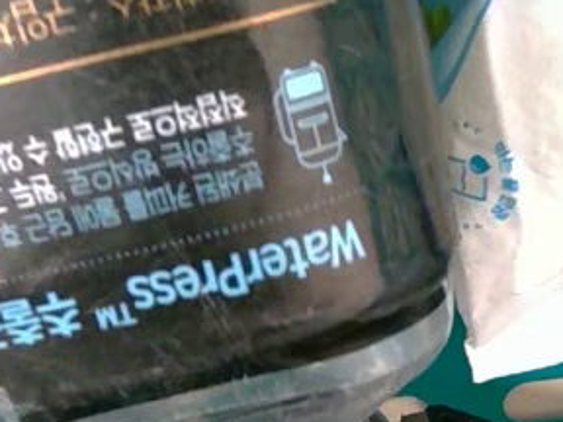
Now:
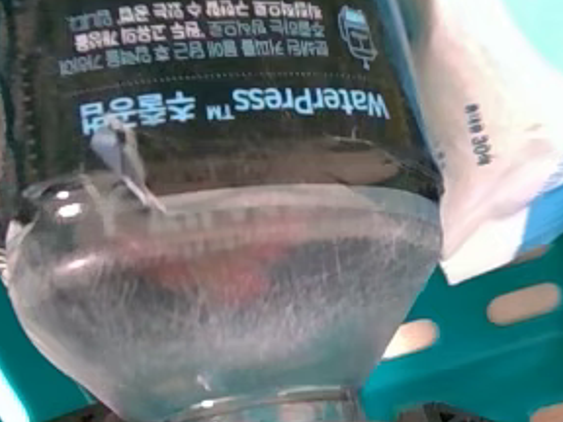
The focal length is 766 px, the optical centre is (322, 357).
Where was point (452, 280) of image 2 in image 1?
[479, 377]
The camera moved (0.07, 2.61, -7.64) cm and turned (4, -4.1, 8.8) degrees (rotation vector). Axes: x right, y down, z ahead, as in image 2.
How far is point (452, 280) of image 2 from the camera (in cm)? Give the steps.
In image 1: (479, 377)
Lens distortion: small
Without the rotation = (479, 377) rotated by (-4, 4.1, -8.8) degrees = (543, 402)
Parallax in y = 402 - 280 = 122 px
Pixels from centre = 402 - 357 = 45 px
Depth = (focal length * move down - pixels from centre * move ahead) / parallax = (766 * 2.61 - 45 * (-7.64)) / 122 = (1999.26 - (-343.8)) / 122 = 2343.06 / 122 = 19.2 cm
